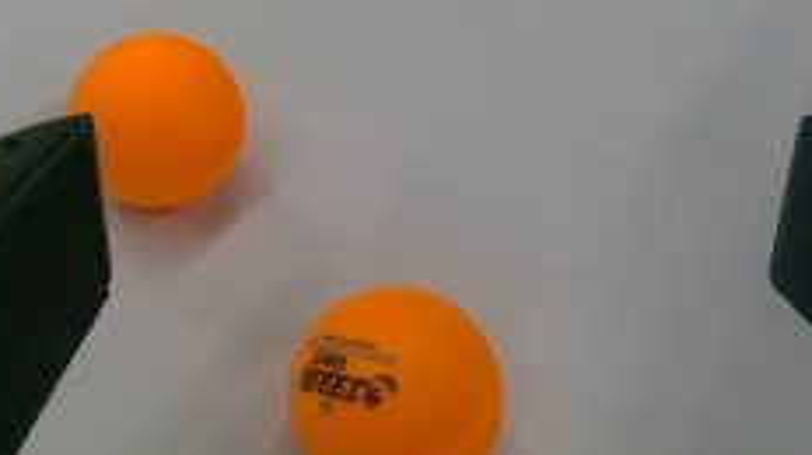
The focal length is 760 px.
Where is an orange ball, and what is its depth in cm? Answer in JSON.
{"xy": [393, 376], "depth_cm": 12.6}
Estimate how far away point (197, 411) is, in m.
0.156
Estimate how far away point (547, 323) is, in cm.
18.0
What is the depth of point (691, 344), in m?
0.181
